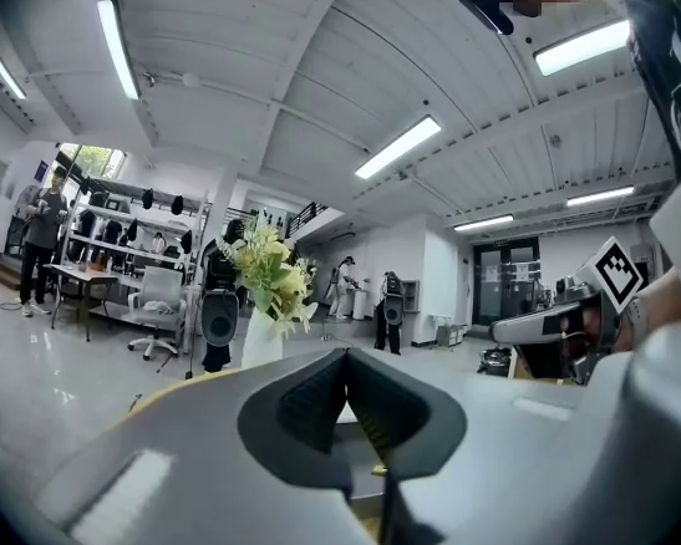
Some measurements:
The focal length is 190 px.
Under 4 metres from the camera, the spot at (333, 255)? no
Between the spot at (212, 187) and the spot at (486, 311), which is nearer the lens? the spot at (212, 187)
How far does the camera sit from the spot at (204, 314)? 1.36 metres
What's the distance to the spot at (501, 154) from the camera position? 1.82 metres
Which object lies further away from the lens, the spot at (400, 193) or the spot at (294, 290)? the spot at (400, 193)
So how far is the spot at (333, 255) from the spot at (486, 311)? 4.71 metres
